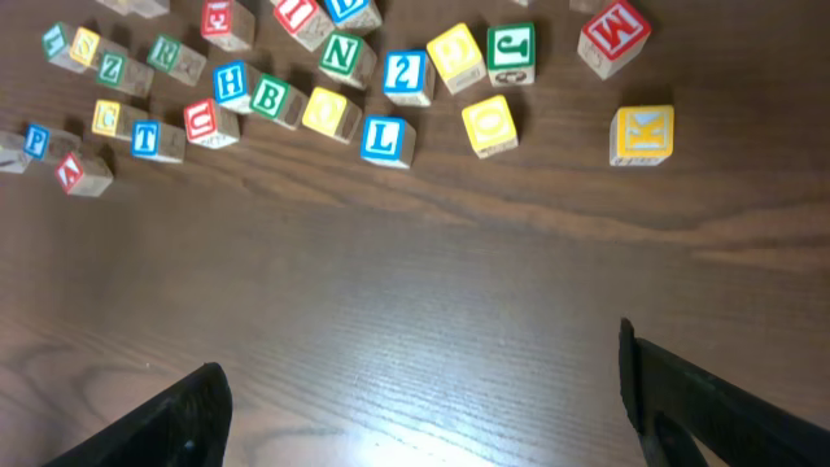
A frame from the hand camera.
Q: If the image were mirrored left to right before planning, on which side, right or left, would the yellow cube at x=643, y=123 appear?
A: left
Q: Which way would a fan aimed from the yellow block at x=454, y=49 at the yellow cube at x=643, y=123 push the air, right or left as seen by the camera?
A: right
